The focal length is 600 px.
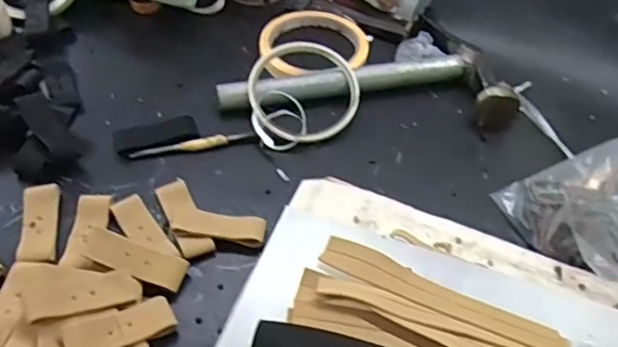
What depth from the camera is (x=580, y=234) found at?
1.185ft

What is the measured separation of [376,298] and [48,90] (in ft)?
1.03

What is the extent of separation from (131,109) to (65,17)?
0.433 ft

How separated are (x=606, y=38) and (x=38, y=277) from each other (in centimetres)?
48.7

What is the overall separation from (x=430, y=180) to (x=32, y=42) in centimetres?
34.9

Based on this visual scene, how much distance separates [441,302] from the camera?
0.32 meters

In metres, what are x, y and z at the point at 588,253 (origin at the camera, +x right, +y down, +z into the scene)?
(0.167, 0.048, 0.355)

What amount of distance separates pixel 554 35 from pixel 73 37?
425mm

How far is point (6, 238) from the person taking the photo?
1.272 feet

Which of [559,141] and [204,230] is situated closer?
[204,230]

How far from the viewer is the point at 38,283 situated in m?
0.33

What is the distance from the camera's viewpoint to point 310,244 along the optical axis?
0.34 metres

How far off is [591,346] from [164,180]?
28.9 centimetres

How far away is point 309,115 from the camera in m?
0.46

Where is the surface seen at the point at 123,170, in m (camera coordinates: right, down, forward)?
(-0.133, -0.002, 0.429)

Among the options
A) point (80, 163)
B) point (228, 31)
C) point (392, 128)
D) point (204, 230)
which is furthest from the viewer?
point (228, 31)

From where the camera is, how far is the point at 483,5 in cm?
55.0

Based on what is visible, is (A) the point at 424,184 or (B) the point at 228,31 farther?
(B) the point at 228,31

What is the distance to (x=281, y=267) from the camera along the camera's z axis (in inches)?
12.81

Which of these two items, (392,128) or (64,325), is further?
(392,128)

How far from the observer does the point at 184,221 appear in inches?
15.41

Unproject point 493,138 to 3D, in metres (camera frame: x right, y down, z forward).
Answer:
(0.146, -0.028, 0.472)

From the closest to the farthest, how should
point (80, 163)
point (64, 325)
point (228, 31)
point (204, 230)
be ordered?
point (64, 325) < point (204, 230) < point (80, 163) < point (228, 31)
